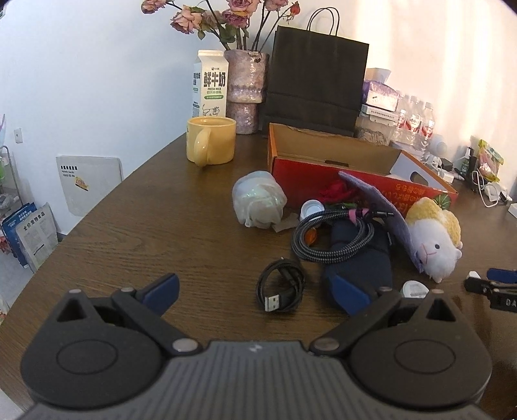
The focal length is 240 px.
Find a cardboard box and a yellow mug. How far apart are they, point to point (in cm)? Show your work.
Cardboard box: pixel (295, 169), depth ≈ 30.4 cm
Yellow mug: pixel (210, 136), depth ≈ 40.9 cm
Offset across the image ≈ 15.5 cm
Depth offset = 40.9 − 30.4 = 10.5 cm
Total distance = √(offset across the image² + depth offset²) = √(15.5² + 10.5²) = 18.7 cm
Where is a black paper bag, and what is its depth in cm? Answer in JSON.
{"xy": [316, 72], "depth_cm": 54.7}
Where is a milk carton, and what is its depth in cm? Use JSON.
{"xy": [210, 66], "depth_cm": 50.8}
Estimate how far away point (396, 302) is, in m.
0.080
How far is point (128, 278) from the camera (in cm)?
20.3
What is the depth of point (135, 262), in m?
0.222
